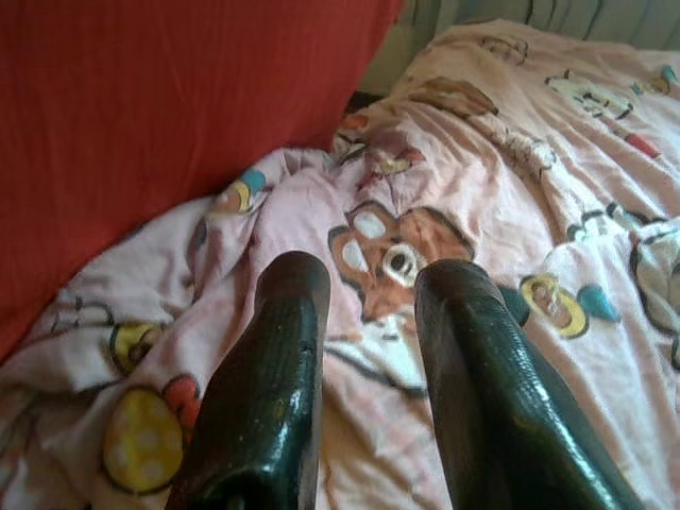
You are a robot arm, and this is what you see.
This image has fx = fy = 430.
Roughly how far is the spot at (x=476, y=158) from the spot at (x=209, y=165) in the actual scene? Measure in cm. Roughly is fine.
42 cm
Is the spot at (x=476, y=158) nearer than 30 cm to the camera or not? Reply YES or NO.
NO
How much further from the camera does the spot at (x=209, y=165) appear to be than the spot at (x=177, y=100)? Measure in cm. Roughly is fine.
12 cm
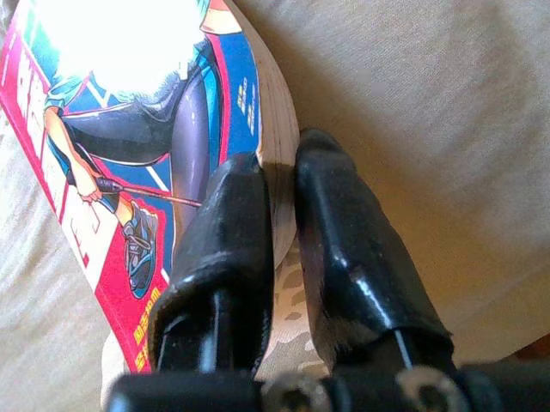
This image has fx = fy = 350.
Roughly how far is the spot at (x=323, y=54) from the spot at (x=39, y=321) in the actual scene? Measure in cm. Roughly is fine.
20 cm
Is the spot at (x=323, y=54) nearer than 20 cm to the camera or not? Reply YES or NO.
YES
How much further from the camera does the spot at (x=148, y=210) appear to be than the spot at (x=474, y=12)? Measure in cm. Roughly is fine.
5 cm
